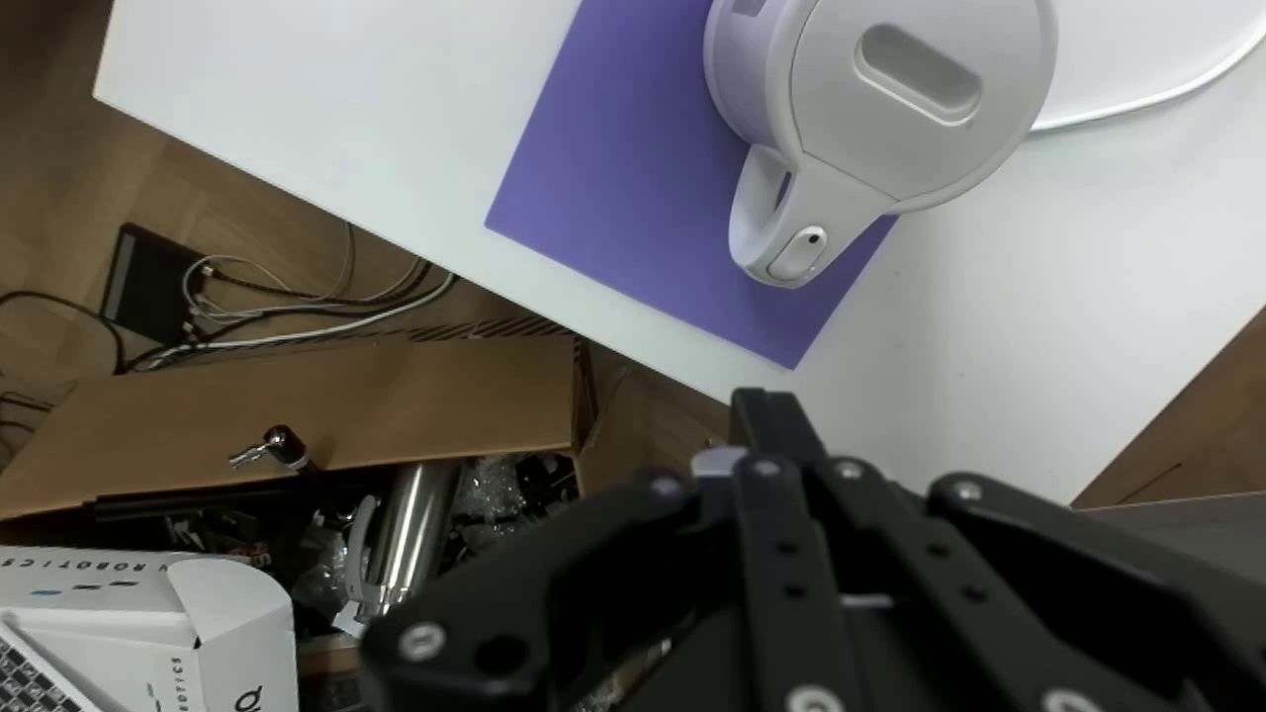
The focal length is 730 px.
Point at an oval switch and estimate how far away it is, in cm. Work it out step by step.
Pixel: (793, 254)
Endpoints: (779, 280), (823, 230)
Apparent span = sqrt((823 - 779)**2 + (280 - 230)**2) = 67 px
Physical span ~ 3.2 cm
Distance from the camera = focal length * physical span / apparent span = 730 * 3.2 / 67 = 34.9 cm
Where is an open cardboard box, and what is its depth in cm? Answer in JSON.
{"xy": [444, 404], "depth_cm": 95.0}
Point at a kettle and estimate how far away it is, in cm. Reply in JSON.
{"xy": [915, 149], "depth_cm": 31.5}
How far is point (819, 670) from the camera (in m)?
0.072
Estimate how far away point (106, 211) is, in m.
1.212
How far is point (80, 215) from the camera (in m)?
1.214
